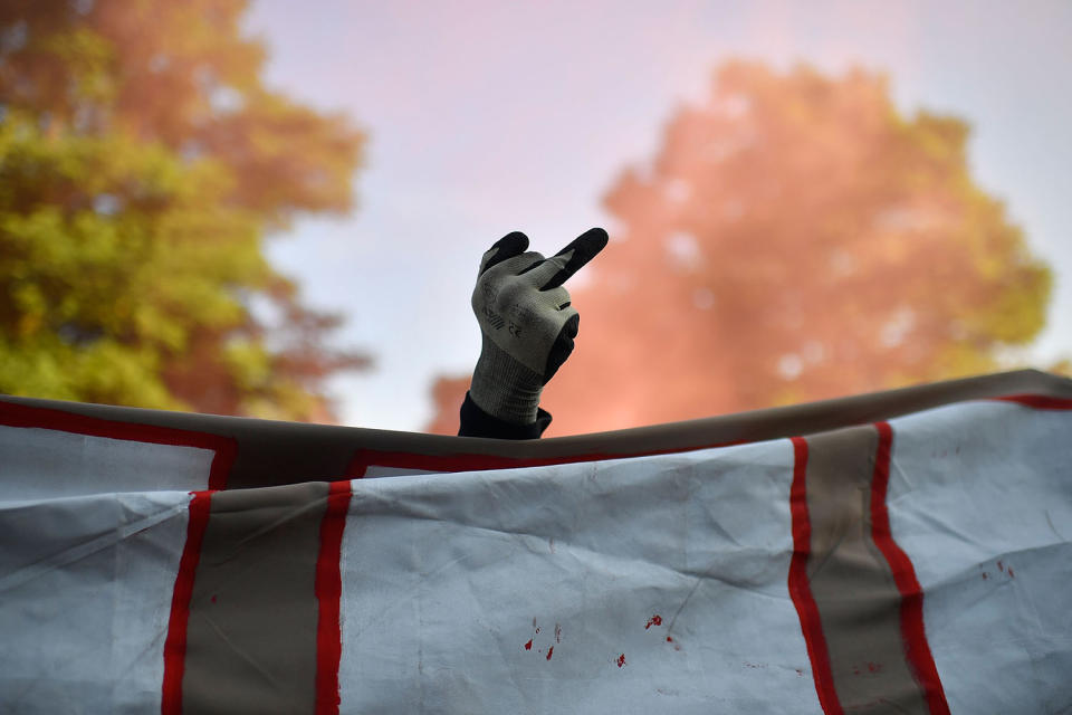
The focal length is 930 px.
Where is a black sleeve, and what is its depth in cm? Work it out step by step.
Position in the image: (498, 426)
Opposite edges: (461, 420), (546, 428)
Apparent size = √((546 - 461)² + (428 - 420)²) = 85 px
Actual size ≈ 7.8 cm
Distance from the camera = focal length × actual size / apparent size = 930 × 7.8 / 85 = 85.3 cm
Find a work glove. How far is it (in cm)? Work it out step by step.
Position in the image: (525, 322)
Opposite edges: (498, 418), (587, 230)
Apparent size = √((587 - 498)² + (418 - 230)²) = 208 px
Actual size ≈ 18.6 cm
Distance from the camera = focal length × actual size / apparent size = 930 × 18.6 / 208 = 83.2 cm
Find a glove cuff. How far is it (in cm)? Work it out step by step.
Position in the image: (505, 385)
Opposite edges: (480, 350), (533, 422)
Apparent size = √((533 - 480)² + (422 - 350)²) = 89 px
Actual size ≈ 8.1 cm
Distance from the camera = focal length × actual size / apparent size = 930 × 8.1 / 89 = 84.6 cm
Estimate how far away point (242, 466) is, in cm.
68.7
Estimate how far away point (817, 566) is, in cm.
69.6
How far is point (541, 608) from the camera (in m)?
0.633
